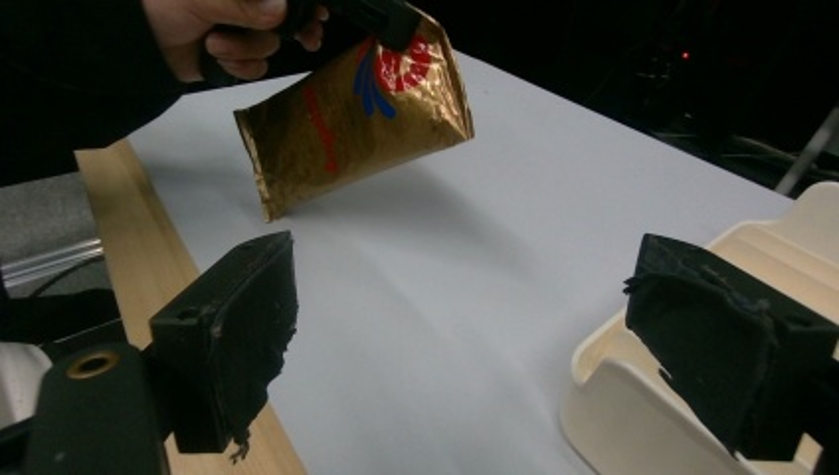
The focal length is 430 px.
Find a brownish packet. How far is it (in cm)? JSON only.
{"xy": [374, 111], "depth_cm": 28.3}
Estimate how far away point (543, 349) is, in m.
0.274
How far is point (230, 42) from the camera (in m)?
0.274
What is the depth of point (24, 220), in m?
1.294
